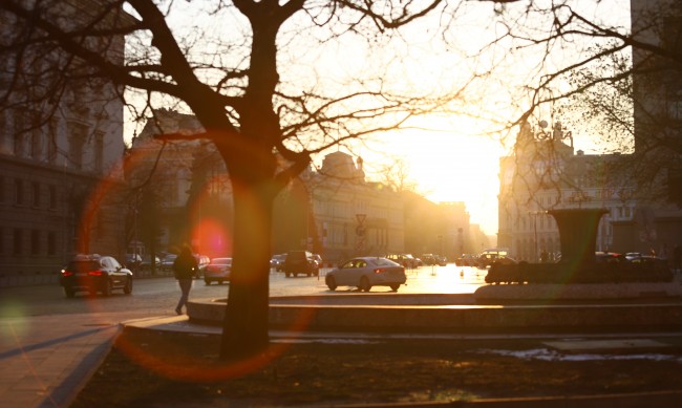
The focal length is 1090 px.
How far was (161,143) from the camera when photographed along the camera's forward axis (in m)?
15.7

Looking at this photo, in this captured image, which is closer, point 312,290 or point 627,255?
point 312,290

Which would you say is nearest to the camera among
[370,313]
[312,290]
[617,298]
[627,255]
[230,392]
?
[230,392]

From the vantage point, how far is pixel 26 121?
1377cm

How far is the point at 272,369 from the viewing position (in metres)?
13.2

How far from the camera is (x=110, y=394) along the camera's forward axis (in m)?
11.3

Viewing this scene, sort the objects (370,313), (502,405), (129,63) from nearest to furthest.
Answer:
(502,405) → (129,63) → (370,313)

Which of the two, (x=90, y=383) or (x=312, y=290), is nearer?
(x=90, y=383)

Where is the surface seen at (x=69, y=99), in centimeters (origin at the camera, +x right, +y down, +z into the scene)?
(-356, -138, 1430)

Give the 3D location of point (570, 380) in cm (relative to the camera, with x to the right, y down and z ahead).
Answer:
(248, 190, 1177)

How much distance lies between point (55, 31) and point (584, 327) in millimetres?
10127

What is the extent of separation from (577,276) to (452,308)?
7530mm

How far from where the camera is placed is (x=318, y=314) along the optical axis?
1889 cm

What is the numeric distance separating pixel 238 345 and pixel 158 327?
720cm

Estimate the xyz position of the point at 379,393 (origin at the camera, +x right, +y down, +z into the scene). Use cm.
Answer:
(39, 192, 1100)

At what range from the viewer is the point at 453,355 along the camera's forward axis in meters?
15.1

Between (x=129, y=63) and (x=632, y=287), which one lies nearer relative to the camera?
(x=129, y=63)

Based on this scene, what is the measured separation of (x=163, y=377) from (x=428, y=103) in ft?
15.0

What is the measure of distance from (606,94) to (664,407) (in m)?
36.8

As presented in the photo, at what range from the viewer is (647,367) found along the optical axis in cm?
1291

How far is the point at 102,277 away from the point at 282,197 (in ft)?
88.1

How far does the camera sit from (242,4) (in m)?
14.2

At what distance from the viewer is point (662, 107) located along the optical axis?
47.3 metres
